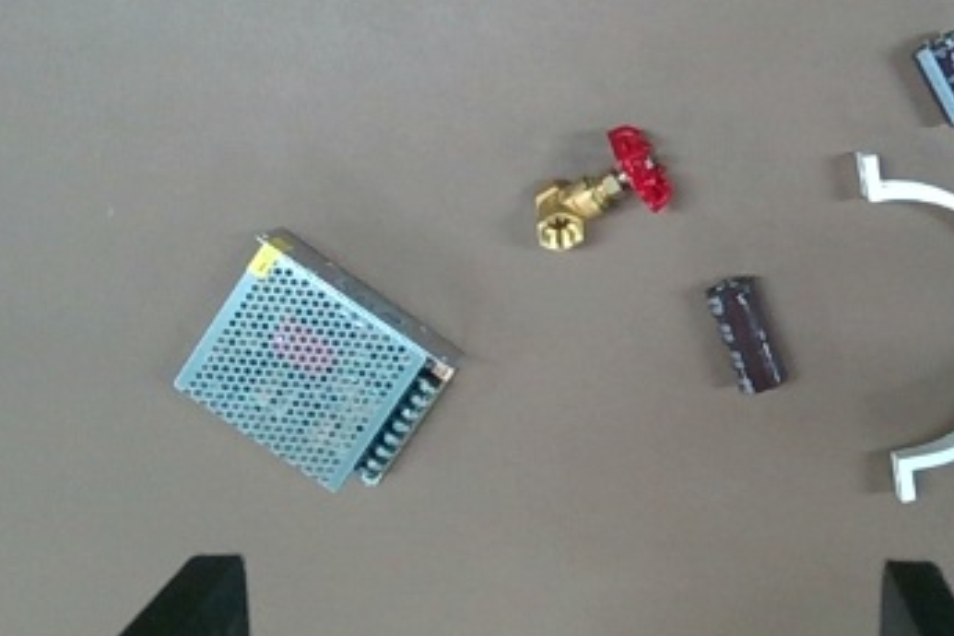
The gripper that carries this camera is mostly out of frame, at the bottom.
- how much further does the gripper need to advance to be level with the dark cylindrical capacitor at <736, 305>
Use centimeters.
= 43.2
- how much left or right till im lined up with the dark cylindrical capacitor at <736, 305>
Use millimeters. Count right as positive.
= 68
